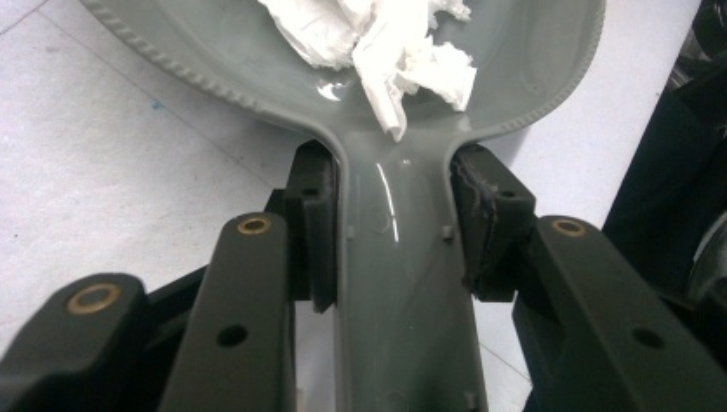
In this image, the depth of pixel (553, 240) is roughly 2.9 inches.
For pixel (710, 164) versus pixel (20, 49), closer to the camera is pixel (20, 49).
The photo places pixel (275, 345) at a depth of 2.0 inches.
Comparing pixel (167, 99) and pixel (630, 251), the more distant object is pixel (630, 251).
